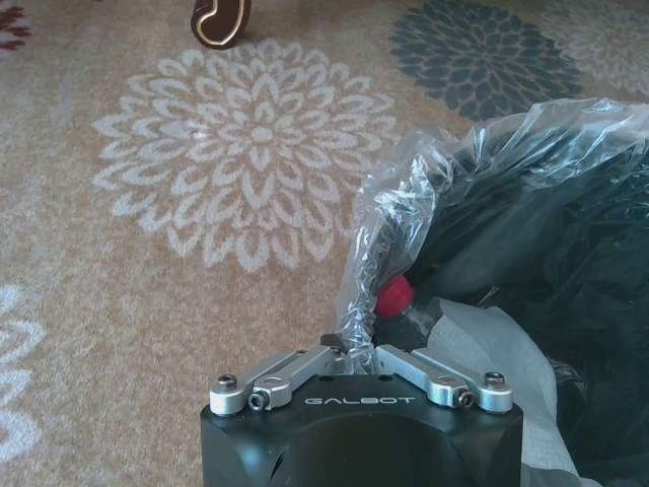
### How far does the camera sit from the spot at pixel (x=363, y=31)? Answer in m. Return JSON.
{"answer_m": 0.760}

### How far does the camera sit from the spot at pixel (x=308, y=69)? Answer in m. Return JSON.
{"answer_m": 0.684}

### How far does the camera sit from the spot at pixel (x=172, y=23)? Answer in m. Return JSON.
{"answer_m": 0.694}

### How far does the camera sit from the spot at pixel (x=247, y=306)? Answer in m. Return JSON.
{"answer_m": 0.465}

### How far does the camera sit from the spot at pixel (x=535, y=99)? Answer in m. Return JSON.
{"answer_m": 0.732}

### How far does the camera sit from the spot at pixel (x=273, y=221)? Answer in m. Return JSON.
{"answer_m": 0.526}

